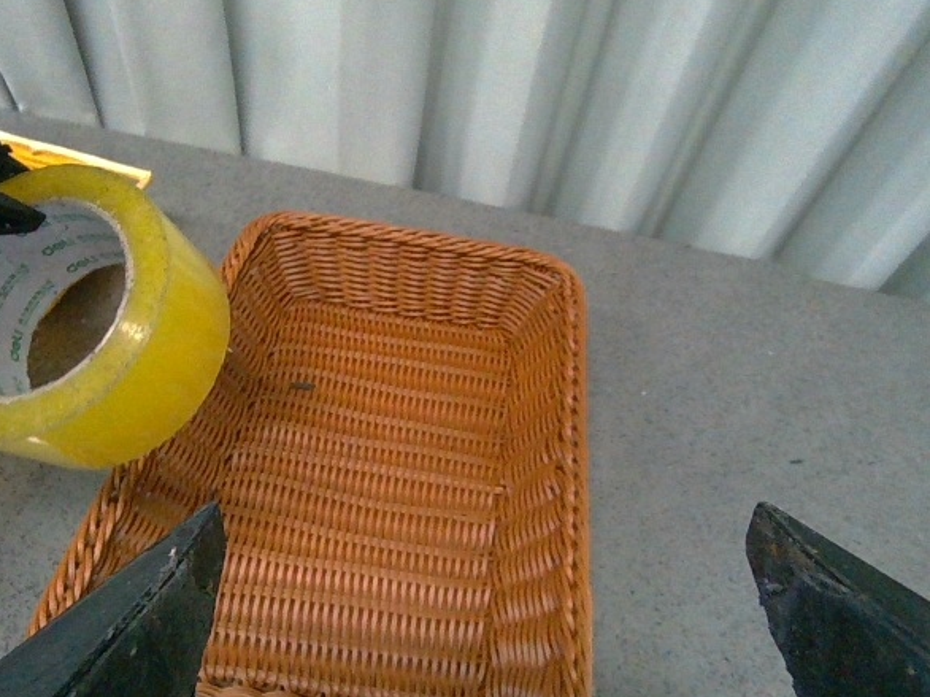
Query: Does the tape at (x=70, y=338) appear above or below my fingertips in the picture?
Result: above
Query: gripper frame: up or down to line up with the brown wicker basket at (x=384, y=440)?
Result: down
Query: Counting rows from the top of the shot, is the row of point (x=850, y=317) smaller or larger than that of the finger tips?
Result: smaller
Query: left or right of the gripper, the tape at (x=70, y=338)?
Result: left
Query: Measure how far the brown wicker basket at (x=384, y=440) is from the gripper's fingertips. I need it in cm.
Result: 30.6 centimeters
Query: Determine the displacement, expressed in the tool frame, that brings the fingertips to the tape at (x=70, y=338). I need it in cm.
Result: left: 16.4 centimeters, down: 5.5 centimeters, forward: 17.3 centimeters
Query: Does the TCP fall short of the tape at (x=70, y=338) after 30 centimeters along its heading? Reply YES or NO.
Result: NO
